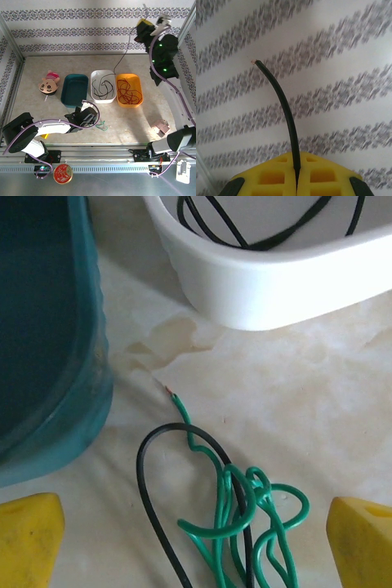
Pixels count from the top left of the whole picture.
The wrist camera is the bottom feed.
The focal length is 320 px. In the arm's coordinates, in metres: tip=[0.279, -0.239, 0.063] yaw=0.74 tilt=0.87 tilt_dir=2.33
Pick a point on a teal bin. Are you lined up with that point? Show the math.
Teal bin: at (91, 343)
Where the gripper would land if it went straight down: (196, 519)
Offset right in the picture ≈ -0.032 m
Offset up in the picture ≈ 0.050 m
Picture right, in the arm's axes = (cos(yaw), sin(yaw)) = (cos(0.74), sin(0.74)) = (0.738, 0.674)
Picture up, in the arm's axes = (-sin(yaw), cos(yaw)) = (-0.674, 0.738)
Move = offset right · picture right + offset up · picture up = -0.032 · (0.738, 0.674) + 0.050 · (-0.674, 0.738) = (-0.057, 0.015) m
Goal = tip + move = (0.279, -0.239) + (-0.057, 0.015) = (0.222, -0.224) m
Length of the move = √((-0.057)² + 0.015²) = 0.059 m
Lined up (within 0.02 m)? 0.059 ≥ 0.02, so no
